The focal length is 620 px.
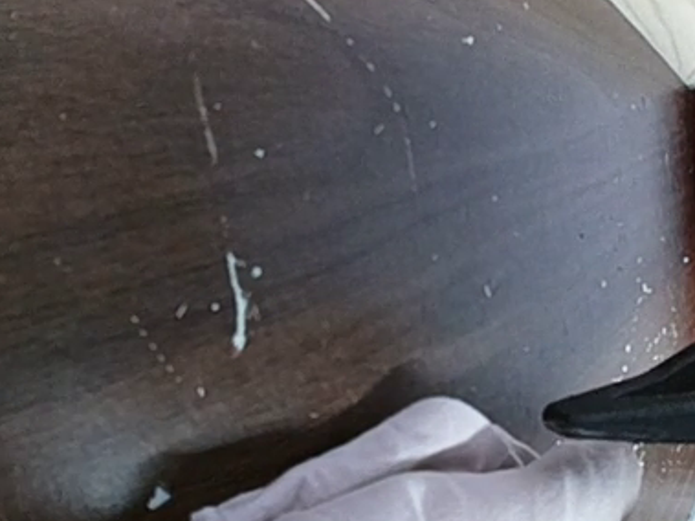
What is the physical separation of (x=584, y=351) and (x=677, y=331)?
156 mm

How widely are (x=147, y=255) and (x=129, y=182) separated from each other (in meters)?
0.01

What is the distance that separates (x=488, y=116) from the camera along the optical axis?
0.553ft

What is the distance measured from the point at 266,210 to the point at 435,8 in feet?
0.27

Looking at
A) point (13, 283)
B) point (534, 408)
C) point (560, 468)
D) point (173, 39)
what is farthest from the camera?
point (534, 408)

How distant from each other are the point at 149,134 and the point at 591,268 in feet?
0.58

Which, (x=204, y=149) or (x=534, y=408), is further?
(x=534, y=408)

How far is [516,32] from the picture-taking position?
18.7 cm

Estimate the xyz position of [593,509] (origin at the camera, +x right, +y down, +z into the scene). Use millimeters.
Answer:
(54, 54, 121)

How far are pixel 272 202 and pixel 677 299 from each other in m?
0.30

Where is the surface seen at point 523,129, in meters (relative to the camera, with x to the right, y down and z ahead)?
(0.054, -0.042, 0.184)

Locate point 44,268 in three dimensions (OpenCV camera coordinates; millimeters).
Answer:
(-41, 0, 78)

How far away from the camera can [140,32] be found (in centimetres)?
9.1

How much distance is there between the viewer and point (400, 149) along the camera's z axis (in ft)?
0.45

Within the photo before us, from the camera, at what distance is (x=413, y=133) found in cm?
14.1

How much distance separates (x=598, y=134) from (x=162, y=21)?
0.20 metres

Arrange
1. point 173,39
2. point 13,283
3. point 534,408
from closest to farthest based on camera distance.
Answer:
point 13,283, point 173,39, point 534,408

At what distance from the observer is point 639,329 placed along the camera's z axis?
10.33 inches

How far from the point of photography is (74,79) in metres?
0.08

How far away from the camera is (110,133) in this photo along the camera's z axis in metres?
0.09

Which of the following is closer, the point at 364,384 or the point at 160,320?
the point at 160,320

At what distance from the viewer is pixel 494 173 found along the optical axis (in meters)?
0.17

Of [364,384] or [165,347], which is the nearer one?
[165,347]
